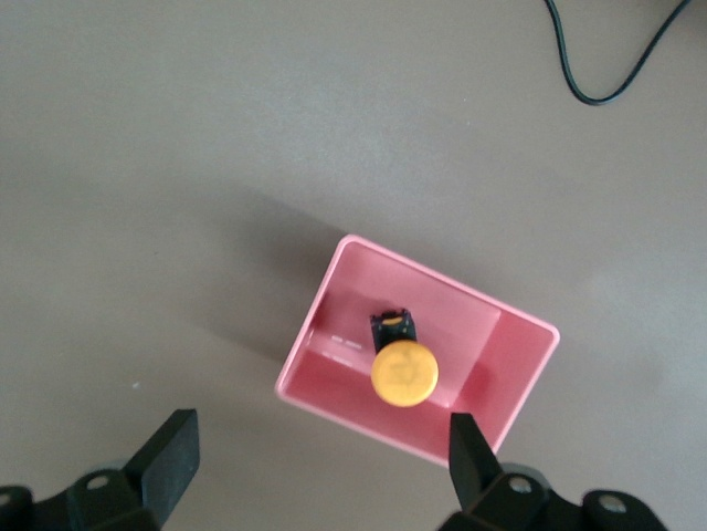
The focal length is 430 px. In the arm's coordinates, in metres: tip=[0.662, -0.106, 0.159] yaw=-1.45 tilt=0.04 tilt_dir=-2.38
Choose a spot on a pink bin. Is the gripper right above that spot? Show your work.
Pink bin: pixel (322, 333)
Where the gripper would land: (334, 315)
Offset right in the image ≈ -0.010 m
Offset up in the image ≈ -0.014 m
Image right, in the arm's axes = (cos(yaw), sin(yaw)) = (cos(-1.45), sin(-1.45)) = (0.121, -0.993)
Image up, in the arm's axes = (-sin(yaw), cos(yaw)) = (0.993, 0.121)
Move = offset right × image right + offset up × image up = -0.010 × (0.121, -0.993) + (-0.014) × (0.993, 0.121) = (-0.015, 0.008) m
New position = tip + move = (0.662, -0.106) + (-0.015, 0.008) = (0.647, -0.098) m
Distance to move = √((-0.015)² + 0.008²) = 0.017 m
Lined up (within 0.02 m)? 0.017 < 0.02, so yes
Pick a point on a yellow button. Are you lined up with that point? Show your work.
Yellow button: pixel (403, 373)
Where the gripper would land: (334, 315)
Offset right in the image ≈ 0.041 m
Offset up in the image ≈ -0.013 m
Image right, in the arm's axes = (cos(yaw), sin(yaw)) = (cos(-1.45), sin(-1.45)) = (0.121, -0.993)
Image up, in the arm's axes = (-sin(yaw), cos(yaw)) = (0.993, 0.121)
Move = offset right × image right + offset up × image up = 0.041 × (0.121, -0.993) + (-0.013) × (0.993, 0.121) = (-0.008, -0.042) m
New position = tip + move = (0.662, -0.106) + (-0.008, -0.042) = (0.654, -0.148) m
Distance to move = √((-0.008)² + (-0.042)²) = 0.043 m
Lined up (within 0.02 m)? 0.043 ≥ 0.02, so no
